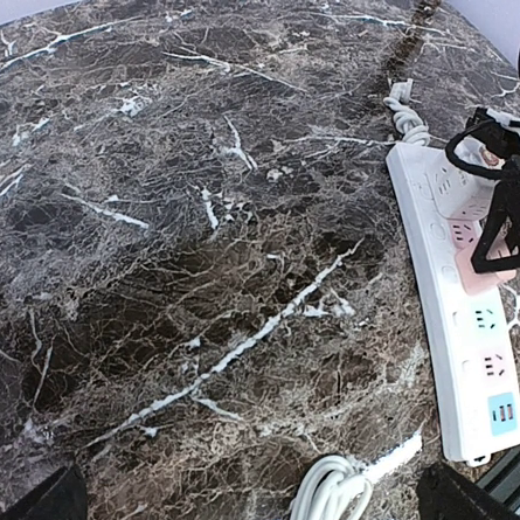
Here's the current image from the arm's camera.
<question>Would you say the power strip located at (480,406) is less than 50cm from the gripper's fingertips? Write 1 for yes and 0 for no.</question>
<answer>1</answer>
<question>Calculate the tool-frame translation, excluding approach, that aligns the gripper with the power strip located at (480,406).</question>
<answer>right by 18.4cm, down by 11.6cm</answer>
